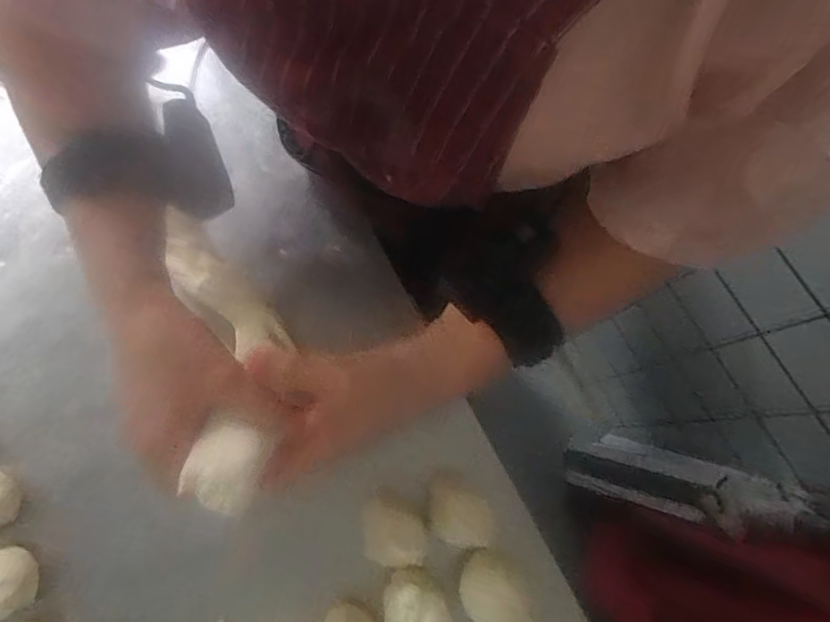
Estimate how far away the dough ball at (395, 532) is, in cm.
37.8
